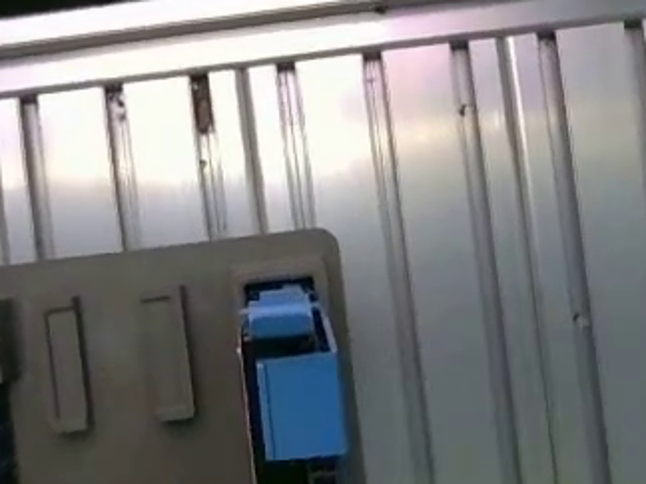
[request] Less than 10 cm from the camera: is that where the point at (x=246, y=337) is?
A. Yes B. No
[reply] B. No
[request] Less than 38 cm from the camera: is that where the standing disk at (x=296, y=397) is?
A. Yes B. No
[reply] A. Yes
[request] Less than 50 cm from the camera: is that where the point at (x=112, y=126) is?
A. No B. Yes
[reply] B. Yes
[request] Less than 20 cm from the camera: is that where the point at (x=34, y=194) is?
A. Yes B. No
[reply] B. No
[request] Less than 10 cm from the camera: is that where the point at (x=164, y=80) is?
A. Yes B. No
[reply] B. No
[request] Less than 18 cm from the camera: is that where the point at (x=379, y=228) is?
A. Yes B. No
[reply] B. No
